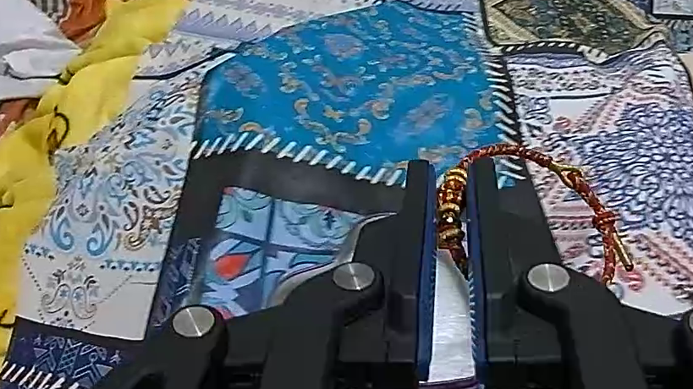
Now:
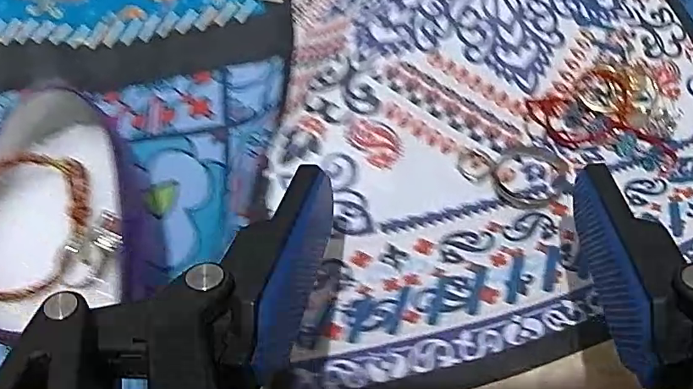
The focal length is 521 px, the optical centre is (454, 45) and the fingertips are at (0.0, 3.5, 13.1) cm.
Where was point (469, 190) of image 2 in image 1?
[680, 305]
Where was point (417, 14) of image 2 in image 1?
[646, 207]
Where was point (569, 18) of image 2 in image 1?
out of view
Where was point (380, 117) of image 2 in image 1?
[633, 264]
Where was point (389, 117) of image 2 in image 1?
[637, 265]
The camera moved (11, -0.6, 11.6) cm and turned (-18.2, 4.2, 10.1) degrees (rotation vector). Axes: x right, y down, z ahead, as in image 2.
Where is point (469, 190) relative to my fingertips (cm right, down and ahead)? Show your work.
Match in image 1: (680, 305)
Lens distortion: too large to triangulate
Depth by eye ≈ 14.7 cm
Right of the camera = (x - centre x) × depth / focal length = (469 - 454) × 14.7 / 521 = 0.4 cm
Down from the camera = (y - centre y) × depth / focal length = (190 - 45) × 14.7 / 521 = 4.1 cm
From the fingertips = (right, down, depth) - fingertips = (0.4, 4.1, 14.7) - (0.0, 3.5, 13.1) = (0.4, 0.6, 1.6) cm
Would the fingertips close on that exact spot? maybe
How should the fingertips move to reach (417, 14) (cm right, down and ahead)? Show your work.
Match in image 1: (646, 207)
Lens distortion: too large to triangulate
Depth by eye ≈ 18.2 cm
Right of the camera = (x - centre x) × depth / focal length = (417 - 454) × 18.2 / 521 = -1.3 cm
Down from the camera = (y - centre y) × depth / focal length = (14 - 45) × 18.2 / 521 = -1.1 cm
From the fingertips = (right, down, depth) - fingertips = (-1.3, -1.1, 18.2) - (0.0, 3.5, 13.1) = (-1.3, -4.6, 5.1) cm
Would the fingertips close on that exact spot? no
